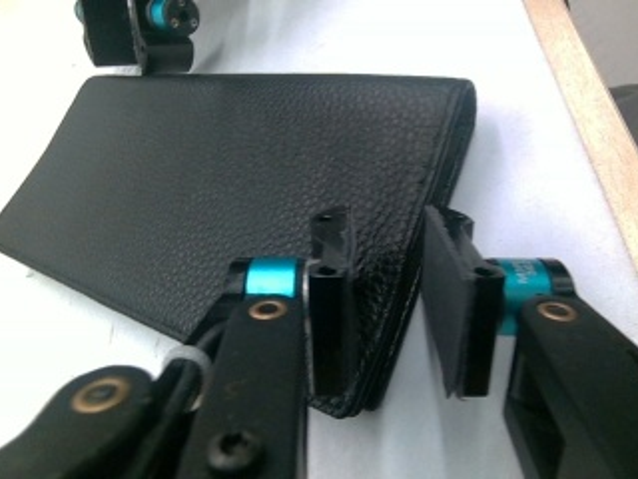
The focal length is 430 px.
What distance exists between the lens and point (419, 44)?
0.492ft

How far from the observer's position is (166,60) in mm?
196

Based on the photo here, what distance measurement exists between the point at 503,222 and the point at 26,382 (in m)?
0.185

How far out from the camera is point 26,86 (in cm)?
29.8

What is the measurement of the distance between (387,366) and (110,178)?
12.8 cm

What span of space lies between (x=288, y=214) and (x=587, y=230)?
0.077m

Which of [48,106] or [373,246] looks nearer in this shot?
[373,246]

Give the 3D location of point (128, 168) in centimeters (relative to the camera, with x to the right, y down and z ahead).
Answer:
(-7.1, -2.7, 16.8)

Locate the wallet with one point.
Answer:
[228,170]

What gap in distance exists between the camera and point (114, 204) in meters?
0.163

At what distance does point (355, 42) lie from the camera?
0.544 feet

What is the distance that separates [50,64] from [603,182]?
0.328m

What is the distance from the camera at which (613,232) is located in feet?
0.320

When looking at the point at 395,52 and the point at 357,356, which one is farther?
the point at 395,52

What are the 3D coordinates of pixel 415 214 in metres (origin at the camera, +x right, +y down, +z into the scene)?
(0.024, -0.006, 0.105)

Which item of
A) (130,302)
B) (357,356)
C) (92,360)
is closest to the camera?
(357,356)

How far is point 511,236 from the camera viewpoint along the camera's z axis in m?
0.109

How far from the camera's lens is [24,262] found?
18.0 centimetres
